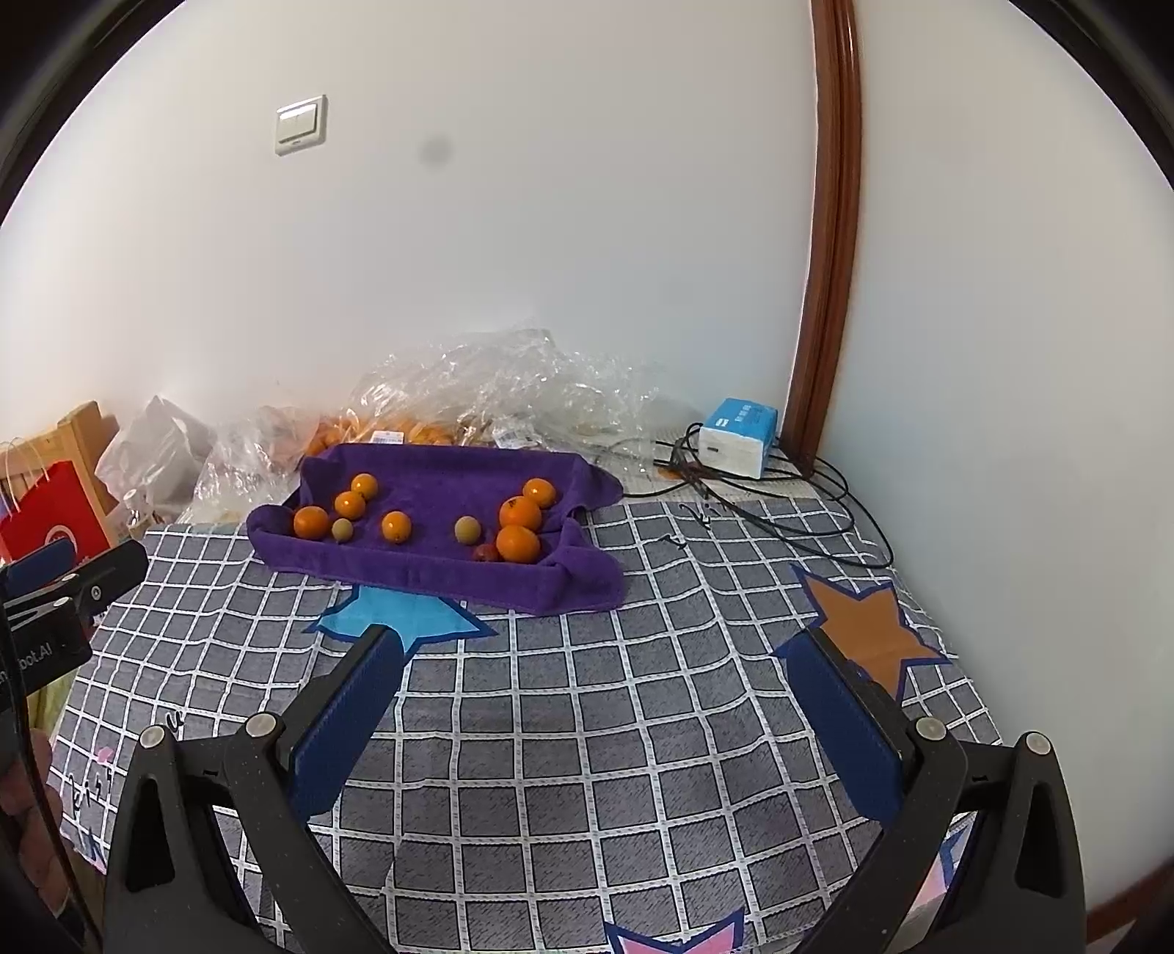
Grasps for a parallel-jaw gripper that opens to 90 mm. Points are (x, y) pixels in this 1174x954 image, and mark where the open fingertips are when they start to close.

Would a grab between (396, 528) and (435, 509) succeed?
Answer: No

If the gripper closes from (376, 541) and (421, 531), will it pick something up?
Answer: Yes

